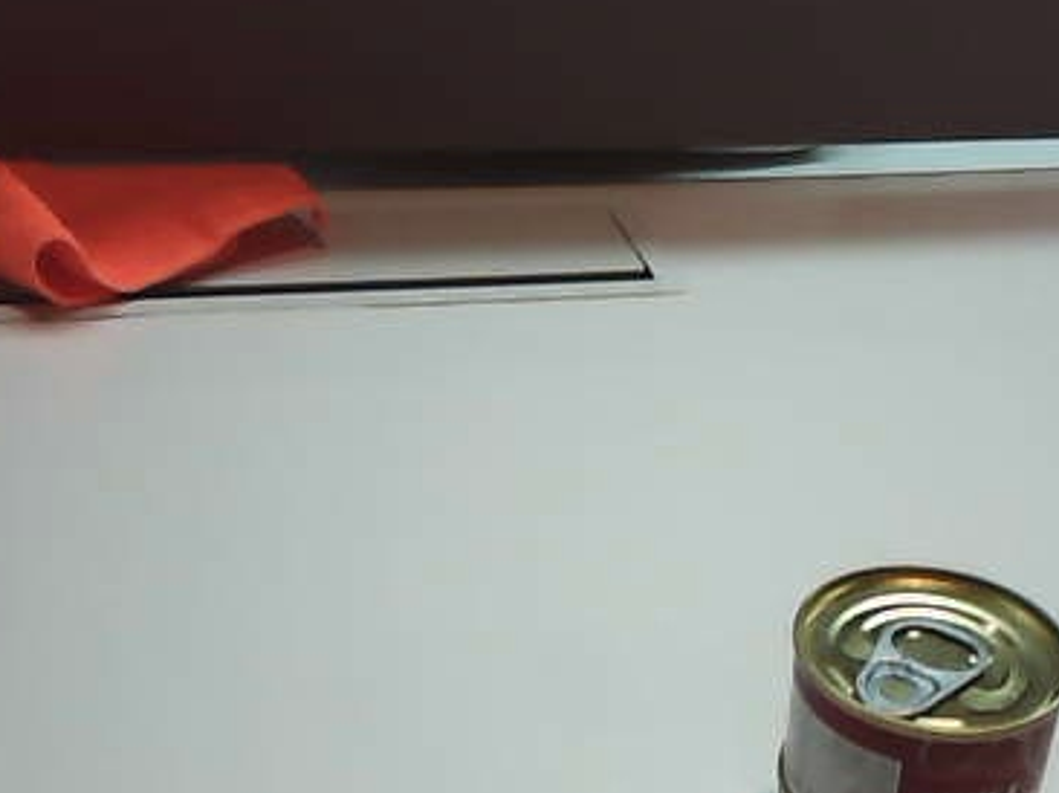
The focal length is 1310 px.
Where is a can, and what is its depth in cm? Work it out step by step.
Pixel: (933, 675)
Edges: (794, 690), (1048, 746)
Size in pixels = sqrt((1048 - 794)^2 + (746 - 690)^2) = 260 px
Real size: about 4.8 cm
Distance from the camera = focal length * real size / size in pixels = 1310 * 4.8 / 260 = 24.2 cm
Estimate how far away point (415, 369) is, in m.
0.51
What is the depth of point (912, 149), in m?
0.81
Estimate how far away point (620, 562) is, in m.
0.41
